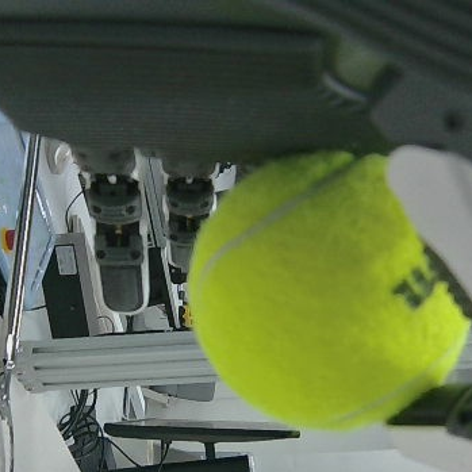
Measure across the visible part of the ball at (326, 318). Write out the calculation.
True size ≈ 5.7 cm
Edges: (252, 173), (379, 421)
Apparent size = √((379 − 252)² + (421 − 173)²) = 279 px
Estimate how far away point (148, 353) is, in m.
0.692
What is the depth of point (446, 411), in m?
0.122
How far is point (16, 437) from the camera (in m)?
0.701
